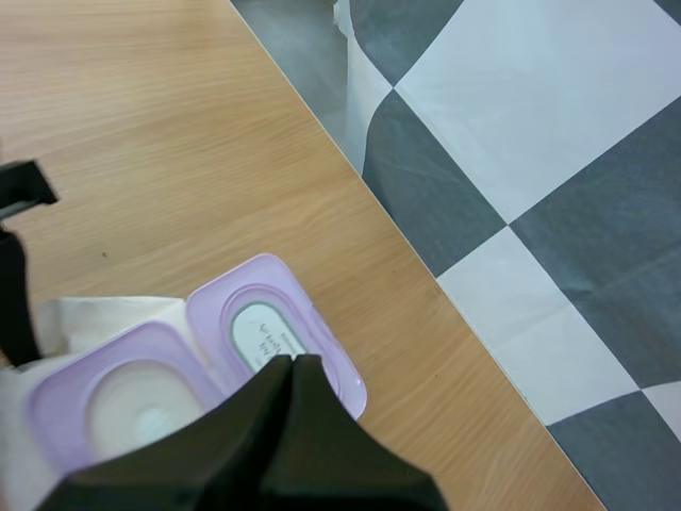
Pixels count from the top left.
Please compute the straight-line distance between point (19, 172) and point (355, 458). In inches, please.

7.0 in

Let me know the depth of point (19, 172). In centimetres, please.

16.4 cm

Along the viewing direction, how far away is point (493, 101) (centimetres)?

31.7 cm

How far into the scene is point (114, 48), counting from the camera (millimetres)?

367 mm

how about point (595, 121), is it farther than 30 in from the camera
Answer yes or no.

No

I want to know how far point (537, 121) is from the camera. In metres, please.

0.301 m

